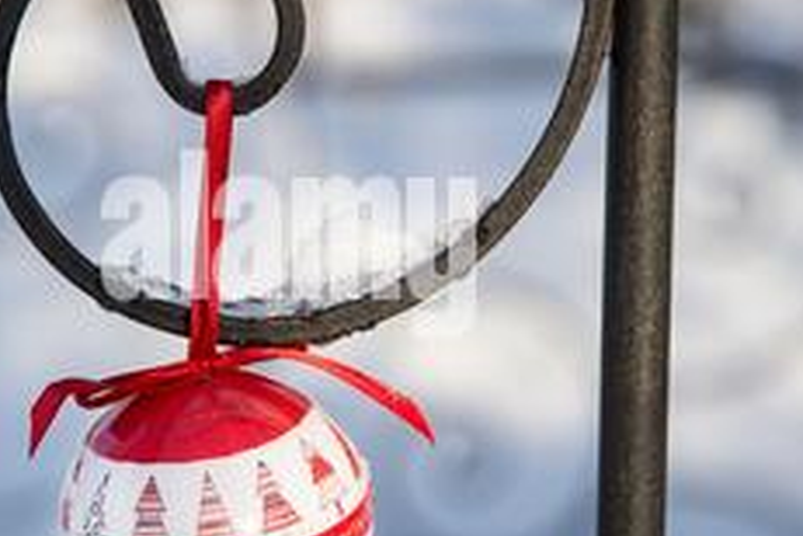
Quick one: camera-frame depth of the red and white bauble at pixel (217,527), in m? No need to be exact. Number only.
0.64

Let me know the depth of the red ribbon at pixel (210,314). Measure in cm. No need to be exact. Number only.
62

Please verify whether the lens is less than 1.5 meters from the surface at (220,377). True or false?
true

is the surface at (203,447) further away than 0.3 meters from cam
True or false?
true

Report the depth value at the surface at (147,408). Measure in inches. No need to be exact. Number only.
26

